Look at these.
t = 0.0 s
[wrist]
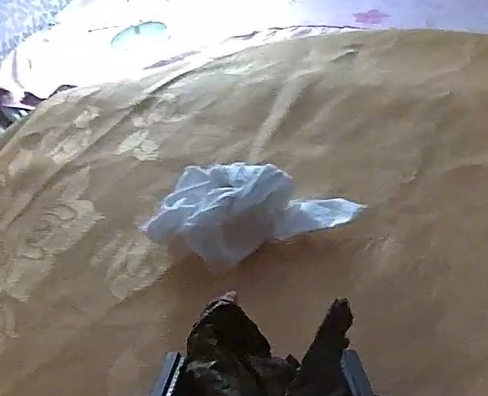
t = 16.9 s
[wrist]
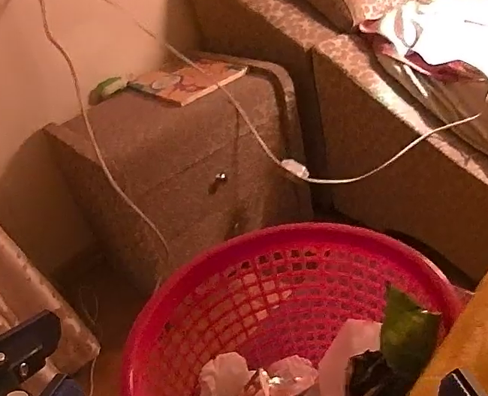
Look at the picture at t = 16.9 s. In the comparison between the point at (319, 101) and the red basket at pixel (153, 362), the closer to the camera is the red basket at pixel (153, 362).
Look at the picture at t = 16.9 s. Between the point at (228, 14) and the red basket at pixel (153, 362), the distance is 36 inches.
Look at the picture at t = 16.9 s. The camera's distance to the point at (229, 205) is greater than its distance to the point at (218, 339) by 25 inches.
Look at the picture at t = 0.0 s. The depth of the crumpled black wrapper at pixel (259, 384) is 4 inches.
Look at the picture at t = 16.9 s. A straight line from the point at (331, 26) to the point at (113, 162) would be 21 inches long.
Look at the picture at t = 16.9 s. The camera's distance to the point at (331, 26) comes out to 38 inches.
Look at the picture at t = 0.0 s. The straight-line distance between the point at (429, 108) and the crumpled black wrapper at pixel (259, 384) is 7 inches.
